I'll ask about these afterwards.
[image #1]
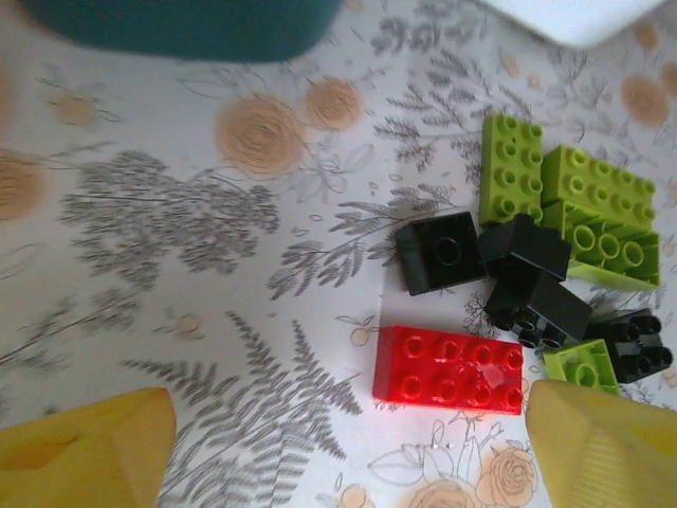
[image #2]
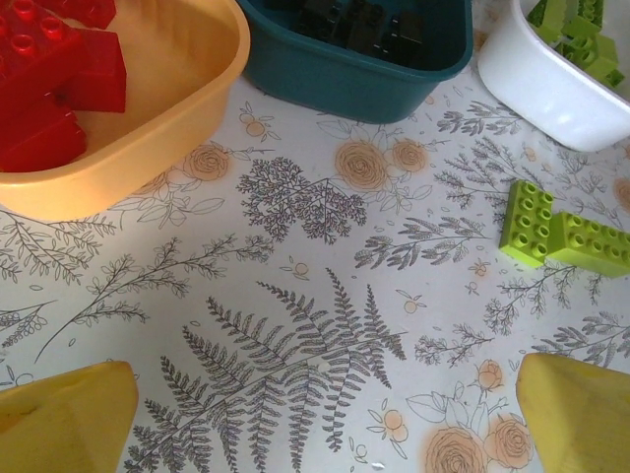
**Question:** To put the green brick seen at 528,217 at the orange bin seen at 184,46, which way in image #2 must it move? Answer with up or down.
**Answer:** Up.

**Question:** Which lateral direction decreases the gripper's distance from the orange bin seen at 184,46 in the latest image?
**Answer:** Left.

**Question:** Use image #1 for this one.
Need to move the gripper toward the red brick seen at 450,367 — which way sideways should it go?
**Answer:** Right.

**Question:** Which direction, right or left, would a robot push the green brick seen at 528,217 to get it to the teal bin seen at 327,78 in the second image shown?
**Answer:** Left.

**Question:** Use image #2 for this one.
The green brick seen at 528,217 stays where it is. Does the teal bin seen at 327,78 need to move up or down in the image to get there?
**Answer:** Down.

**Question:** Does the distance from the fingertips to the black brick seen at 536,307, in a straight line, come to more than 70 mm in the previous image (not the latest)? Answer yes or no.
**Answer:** Yes.

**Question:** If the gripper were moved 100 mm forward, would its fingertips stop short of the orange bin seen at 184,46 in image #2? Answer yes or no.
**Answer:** Yes.

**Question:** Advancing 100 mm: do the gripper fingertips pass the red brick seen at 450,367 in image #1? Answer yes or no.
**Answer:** Yes.

